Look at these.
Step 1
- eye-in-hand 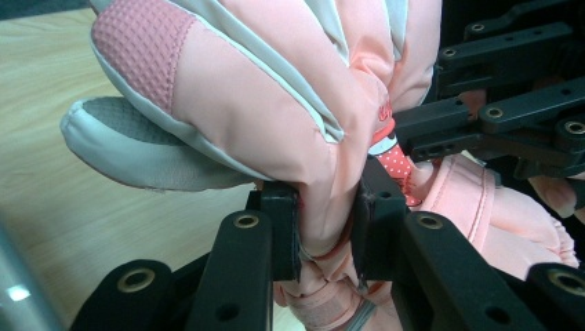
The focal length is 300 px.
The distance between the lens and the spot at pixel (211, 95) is 7 centimeters.
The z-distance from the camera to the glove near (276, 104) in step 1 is 7 centimeters.
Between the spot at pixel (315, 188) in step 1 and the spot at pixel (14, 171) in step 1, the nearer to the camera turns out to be the spot at pixel (315, 188) in step 1.
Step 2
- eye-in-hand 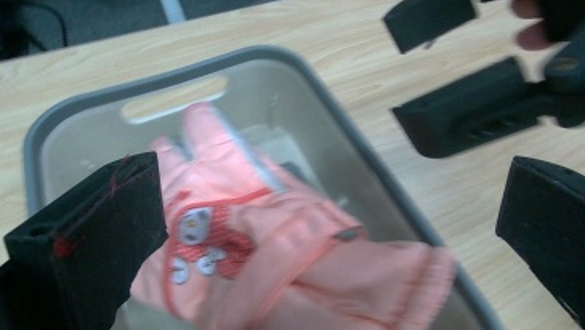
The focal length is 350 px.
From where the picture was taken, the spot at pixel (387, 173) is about 22 centimeters away.
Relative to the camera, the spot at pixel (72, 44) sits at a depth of 129 centimeters.
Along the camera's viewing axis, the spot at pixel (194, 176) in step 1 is 9 centimeters out.
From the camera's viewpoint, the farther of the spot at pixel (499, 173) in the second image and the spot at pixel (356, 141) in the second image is the spot at pixel (499, 173) in the second image.
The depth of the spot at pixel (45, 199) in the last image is 21 centimeters.
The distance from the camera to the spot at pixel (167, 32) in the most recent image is 42 centimeters.
